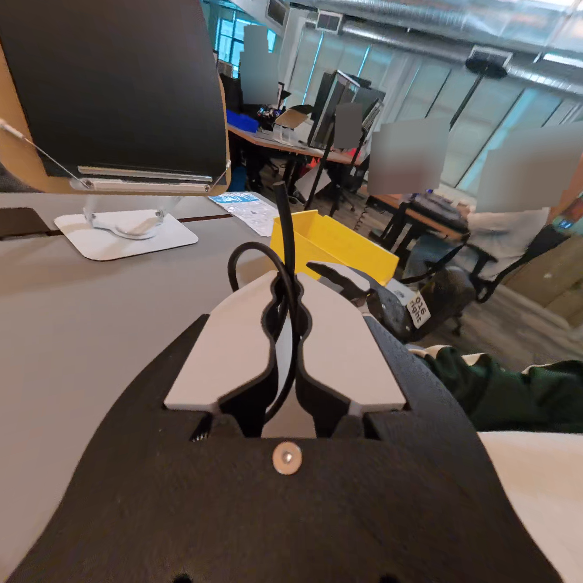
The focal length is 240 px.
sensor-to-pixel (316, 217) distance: 0.737 meters
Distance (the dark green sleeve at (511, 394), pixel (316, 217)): 0.587 meters
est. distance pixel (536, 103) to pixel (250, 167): 5.798 meters
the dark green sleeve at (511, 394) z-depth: 0.362 meters
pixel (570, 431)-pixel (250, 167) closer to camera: pixel (570, 431)
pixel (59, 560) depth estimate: 0.039 meters
